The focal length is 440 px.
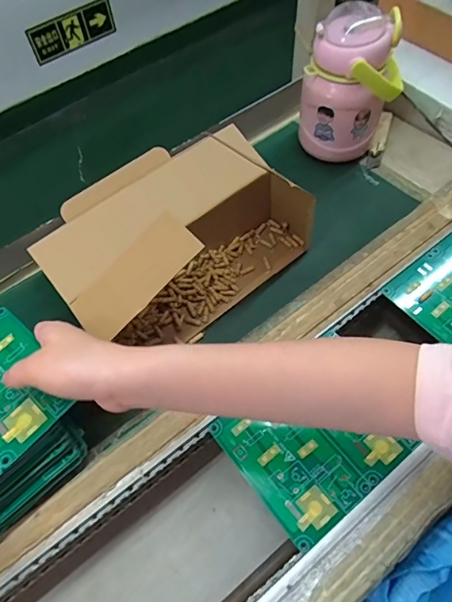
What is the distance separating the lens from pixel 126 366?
303 millimetres

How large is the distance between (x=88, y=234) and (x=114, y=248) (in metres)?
0.03

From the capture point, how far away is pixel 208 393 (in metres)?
0.32

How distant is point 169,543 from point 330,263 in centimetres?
35.8

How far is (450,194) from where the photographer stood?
1.739ft

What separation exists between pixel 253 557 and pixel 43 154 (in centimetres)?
171.1

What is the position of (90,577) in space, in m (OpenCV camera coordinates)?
(-0.144, 0.291, 0.470)

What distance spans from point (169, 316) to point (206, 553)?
256 millimetres

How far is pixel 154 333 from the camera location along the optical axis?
0.47m

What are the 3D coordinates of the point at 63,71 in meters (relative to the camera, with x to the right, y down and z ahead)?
(-0.636, -0.894, 1.702)

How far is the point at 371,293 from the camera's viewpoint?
49.0 cm

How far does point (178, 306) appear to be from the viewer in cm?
48.1

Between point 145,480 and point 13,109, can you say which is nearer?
point 145,480

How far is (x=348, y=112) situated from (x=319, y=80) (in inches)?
1.93

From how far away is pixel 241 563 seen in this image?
47.4 centimetres

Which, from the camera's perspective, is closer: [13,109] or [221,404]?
[221,404]

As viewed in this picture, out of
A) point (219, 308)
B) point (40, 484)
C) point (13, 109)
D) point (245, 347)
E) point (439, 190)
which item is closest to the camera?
point (245, 347)

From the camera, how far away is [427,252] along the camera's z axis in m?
0.51

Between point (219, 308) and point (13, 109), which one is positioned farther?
point (13, 109)

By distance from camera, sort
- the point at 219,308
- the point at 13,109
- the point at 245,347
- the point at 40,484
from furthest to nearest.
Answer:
the point at 13,109
the point at 219,308
the point at 40,484
the point at 245,347

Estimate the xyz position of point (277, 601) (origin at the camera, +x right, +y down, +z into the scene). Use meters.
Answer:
(0.040, 0.237, 0.354)

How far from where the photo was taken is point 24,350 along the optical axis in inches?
15.46

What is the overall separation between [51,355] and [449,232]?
44.9 cm
